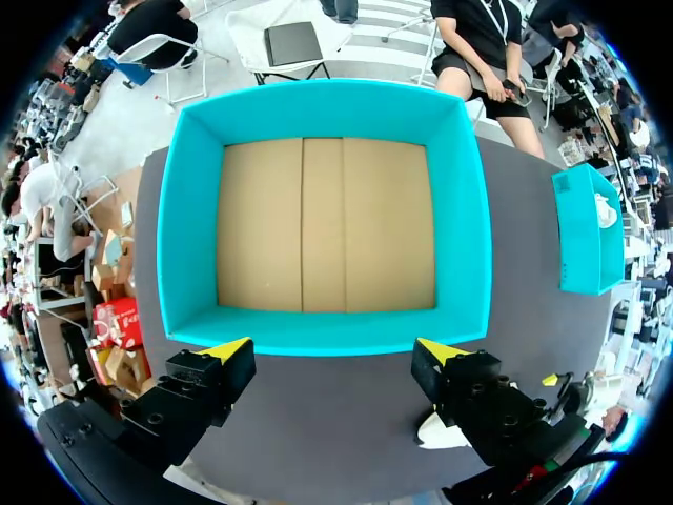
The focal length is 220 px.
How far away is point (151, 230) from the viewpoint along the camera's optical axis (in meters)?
0.331

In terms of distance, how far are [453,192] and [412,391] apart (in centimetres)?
34.6

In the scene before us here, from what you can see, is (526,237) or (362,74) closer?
(526,237)

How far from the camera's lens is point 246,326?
25.3cm

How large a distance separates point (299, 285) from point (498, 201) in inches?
15.95

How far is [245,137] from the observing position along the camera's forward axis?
30.9 centimetres

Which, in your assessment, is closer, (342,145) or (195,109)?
(195,109)

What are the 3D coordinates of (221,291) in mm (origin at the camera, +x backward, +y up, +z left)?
(-331, -57, 187)

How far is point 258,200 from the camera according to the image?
32.9cm

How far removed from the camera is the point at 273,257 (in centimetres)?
33.0

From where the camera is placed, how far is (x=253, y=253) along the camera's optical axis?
0.330 metres

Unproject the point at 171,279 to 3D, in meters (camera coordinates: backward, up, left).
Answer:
(-0.214, -0.026, 0.195)

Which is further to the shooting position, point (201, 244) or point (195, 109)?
point (201, 244)

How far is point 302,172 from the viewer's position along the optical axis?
330 mm

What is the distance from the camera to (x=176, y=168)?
0.690 ft

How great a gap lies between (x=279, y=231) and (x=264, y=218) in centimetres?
3.3

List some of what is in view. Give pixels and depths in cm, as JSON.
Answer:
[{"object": "shoe", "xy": [442, 431], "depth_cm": 33.6}]

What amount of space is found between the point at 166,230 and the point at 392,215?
31.6 centimetres
